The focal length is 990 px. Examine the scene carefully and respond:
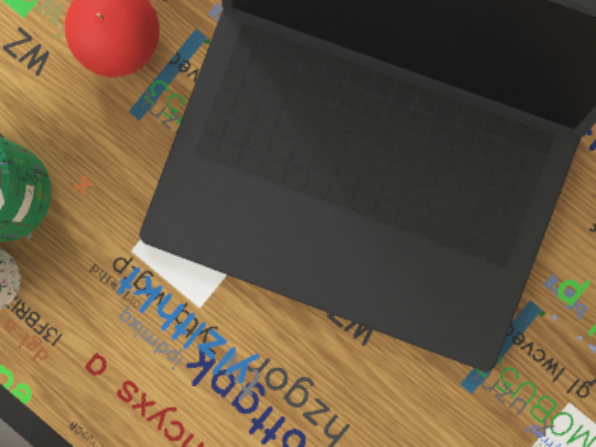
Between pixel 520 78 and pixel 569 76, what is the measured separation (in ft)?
0.131

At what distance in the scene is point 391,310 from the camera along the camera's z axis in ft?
2.559

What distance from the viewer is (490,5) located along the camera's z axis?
0.645 m

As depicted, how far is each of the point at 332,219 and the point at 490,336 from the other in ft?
0.508

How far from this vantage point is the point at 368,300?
0.781 metres

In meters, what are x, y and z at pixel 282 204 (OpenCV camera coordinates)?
(-0.013, -0.015, 0.789)

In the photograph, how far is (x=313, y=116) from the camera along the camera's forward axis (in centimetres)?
79.2

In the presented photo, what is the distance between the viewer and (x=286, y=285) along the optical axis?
0.785 metres

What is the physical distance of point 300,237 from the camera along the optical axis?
787 mm

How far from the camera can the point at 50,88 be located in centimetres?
81.7

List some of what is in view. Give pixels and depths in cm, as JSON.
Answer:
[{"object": "laptop", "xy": [383, 119], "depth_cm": 79.0}]

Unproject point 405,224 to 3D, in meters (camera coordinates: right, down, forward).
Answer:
(0.085, 0.001, 0.783)

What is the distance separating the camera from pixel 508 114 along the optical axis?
78.5 cm
